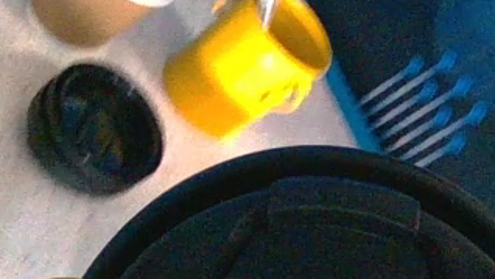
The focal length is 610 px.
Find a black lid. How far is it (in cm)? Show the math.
Location: (95, 137)
Opposite edges: (52, 79), (133, 183)
Size in the image = √((133 - 52)² + (183 - 79)²) = 132 px
Actual size ≈ 8.3 cm
Distance = focal length × actual size / size in the image = 610 × 8.3 / 132 = 38.4 cm
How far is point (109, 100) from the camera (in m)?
0.425
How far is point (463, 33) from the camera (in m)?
0.735
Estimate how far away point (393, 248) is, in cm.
8.9
